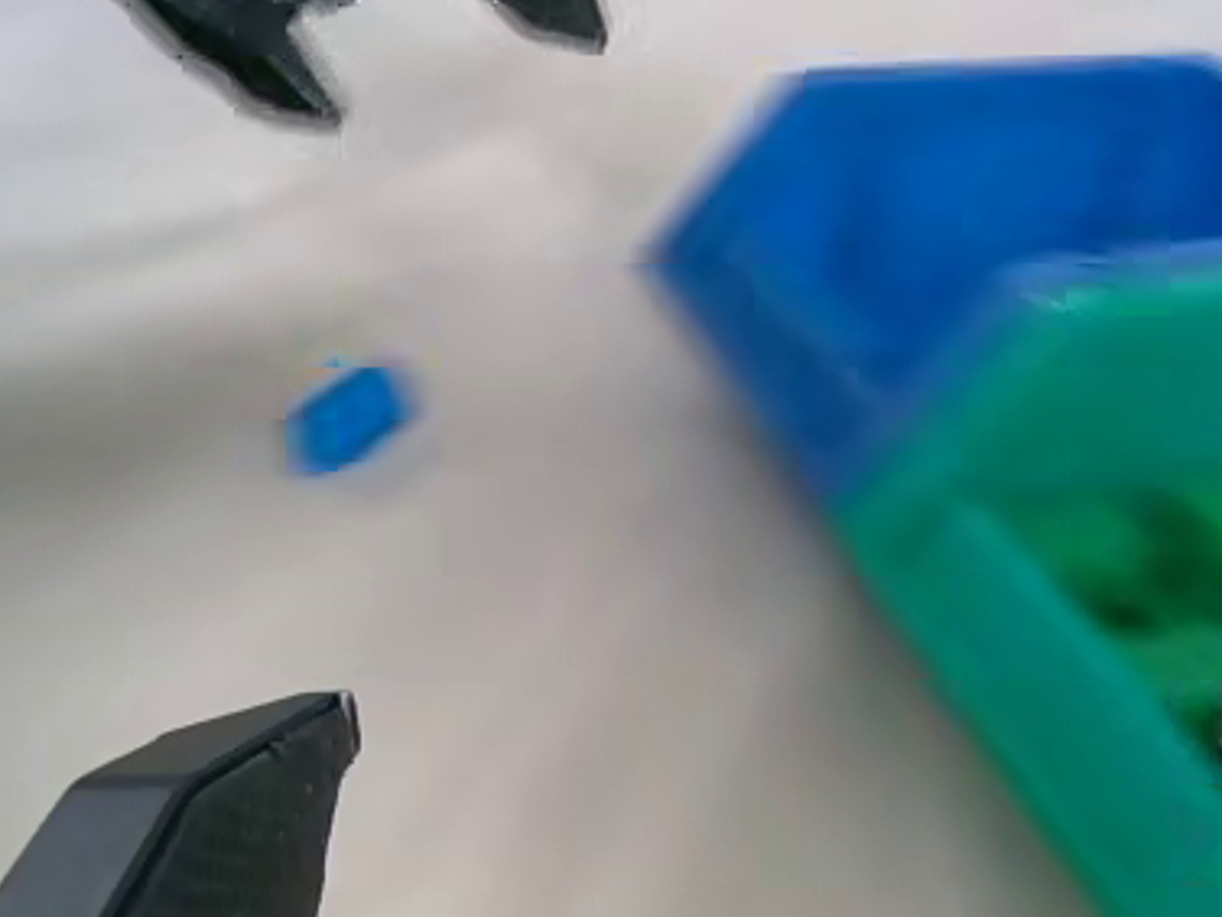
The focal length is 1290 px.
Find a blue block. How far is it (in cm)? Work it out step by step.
Pixel: (368, 401)
Edges: (294, 458), (400, 383)
Apparent span = √((400 − 294)² + (458 − 383)²) = 130 px
Physical span ≈ 3.3 cm
Depth = focal length × physical span / apparent span = 1290 × 3.3 / 130 = 32.7 cm
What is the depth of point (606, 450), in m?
0.331
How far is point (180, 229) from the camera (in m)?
0.394
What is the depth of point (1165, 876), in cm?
20.2
